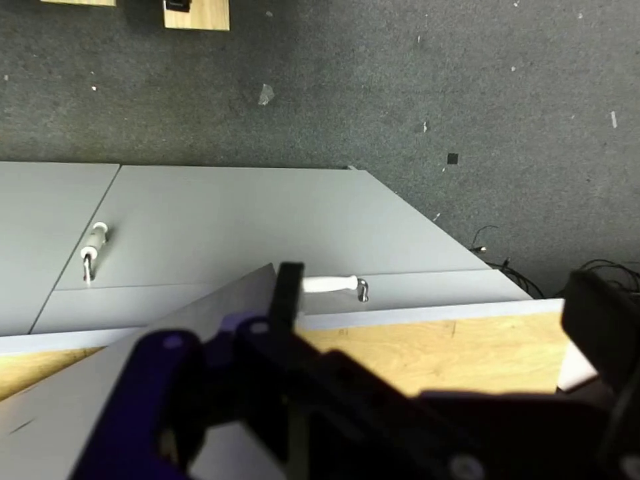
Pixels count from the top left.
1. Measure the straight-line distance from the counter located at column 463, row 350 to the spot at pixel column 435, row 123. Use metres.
0.93
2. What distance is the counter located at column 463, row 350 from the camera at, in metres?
0.54
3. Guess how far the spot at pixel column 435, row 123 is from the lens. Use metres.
1.34
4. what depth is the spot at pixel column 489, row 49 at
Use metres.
1.30
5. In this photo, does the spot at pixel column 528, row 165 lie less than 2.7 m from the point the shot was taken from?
Yes.
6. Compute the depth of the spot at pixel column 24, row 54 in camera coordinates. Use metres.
1.09
